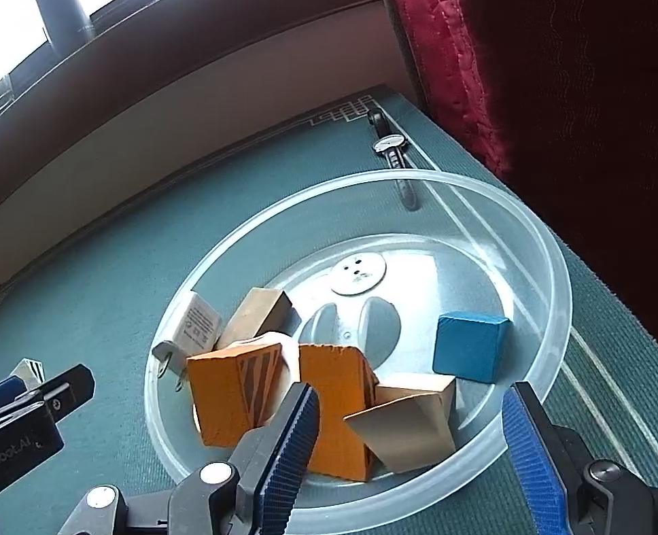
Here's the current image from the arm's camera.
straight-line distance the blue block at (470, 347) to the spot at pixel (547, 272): 0.050 meters
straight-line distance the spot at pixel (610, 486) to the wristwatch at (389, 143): 0.354 meters
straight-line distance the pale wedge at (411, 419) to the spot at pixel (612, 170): 0.321 meters
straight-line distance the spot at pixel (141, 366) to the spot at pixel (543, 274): 0.272 meters
